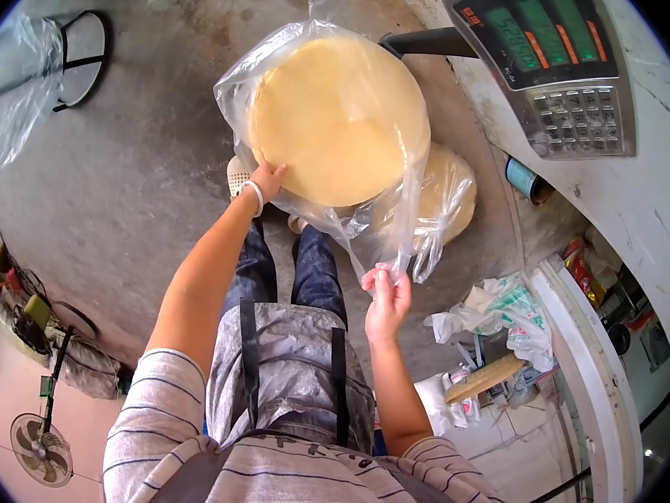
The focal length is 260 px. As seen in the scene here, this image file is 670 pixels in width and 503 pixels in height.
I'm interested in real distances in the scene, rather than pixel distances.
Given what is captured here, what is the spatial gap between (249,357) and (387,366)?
0.841ft

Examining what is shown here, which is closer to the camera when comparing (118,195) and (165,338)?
(165,338)

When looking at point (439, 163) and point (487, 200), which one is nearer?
point (439, 163)

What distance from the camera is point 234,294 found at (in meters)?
0.57

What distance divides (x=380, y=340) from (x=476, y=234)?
3.236 feet

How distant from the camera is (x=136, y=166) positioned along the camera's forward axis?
0.66m

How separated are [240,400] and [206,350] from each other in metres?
0.26

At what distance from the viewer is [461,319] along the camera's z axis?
146.8 cm

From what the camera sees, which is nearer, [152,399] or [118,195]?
[152,399]

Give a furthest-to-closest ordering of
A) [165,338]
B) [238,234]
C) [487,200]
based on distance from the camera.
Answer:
[487,200], [238,234], [165,338]

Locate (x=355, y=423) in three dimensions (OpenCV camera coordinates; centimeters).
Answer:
(4.7, 35.3, 44.6)

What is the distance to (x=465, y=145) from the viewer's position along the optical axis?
0.79 m

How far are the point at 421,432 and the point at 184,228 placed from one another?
3.147ft

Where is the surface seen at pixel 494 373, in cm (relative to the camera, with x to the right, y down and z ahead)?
(115.7, 86.6, 144.5)

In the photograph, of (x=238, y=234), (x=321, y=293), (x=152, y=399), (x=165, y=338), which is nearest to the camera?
(x=152, y=399)

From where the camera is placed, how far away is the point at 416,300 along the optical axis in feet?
4.64

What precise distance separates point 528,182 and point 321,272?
2.440ft

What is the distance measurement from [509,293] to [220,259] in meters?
1.57

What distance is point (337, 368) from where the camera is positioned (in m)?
0.49

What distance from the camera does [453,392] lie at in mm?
1613

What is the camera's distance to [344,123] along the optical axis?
0.50 meters

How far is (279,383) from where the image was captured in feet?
1.42

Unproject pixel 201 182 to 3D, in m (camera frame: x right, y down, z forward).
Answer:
(-0.444, -0.231, 0.760)
